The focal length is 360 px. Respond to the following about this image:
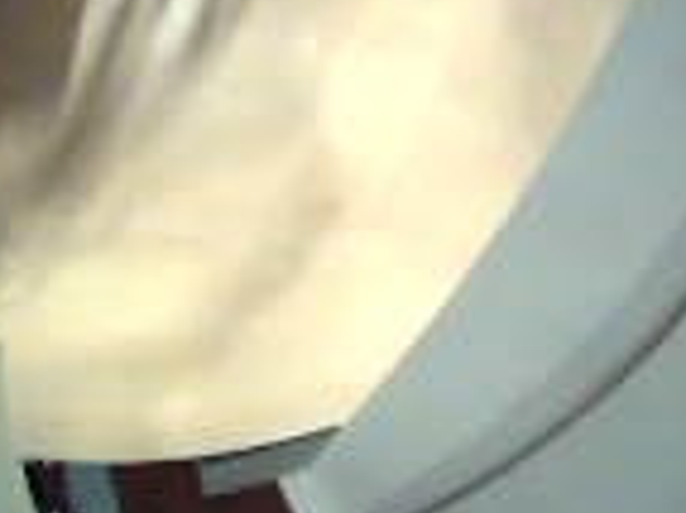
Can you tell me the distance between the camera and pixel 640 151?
0.447 meters

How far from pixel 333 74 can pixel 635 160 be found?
60.1 cm

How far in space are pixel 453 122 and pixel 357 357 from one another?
0.175 metres

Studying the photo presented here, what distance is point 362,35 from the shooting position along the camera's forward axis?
0.091 m

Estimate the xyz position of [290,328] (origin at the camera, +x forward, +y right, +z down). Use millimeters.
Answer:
(189, -26, 37)

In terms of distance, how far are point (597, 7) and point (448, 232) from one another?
0.143 metres

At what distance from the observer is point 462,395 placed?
80.7 cm

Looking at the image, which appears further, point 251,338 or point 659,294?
point 659,294

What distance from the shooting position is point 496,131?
15.0cm

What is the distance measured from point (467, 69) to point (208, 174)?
9.9 centimetres

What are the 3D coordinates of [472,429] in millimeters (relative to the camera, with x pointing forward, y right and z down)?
(799, 274, 410)

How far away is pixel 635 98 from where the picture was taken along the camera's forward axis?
429mm

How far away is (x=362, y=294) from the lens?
19.5 cm

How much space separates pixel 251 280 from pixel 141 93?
0.284 ft

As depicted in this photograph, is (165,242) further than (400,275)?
No

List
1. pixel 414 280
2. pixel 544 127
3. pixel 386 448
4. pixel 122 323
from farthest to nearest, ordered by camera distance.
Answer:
pixel 386 448 → pixel 414 280 → pixel 544 127 → pixel 122 323

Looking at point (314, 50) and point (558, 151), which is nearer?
point (314, 50)

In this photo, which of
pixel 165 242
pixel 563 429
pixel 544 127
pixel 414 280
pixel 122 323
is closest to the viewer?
pixel 165 242

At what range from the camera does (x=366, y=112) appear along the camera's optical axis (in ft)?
0.370

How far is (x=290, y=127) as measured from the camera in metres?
0.105

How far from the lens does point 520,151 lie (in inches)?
6.69

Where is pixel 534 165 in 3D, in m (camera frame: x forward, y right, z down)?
(0.188, 0.112, -0.048)

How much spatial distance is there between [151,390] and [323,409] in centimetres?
15.5
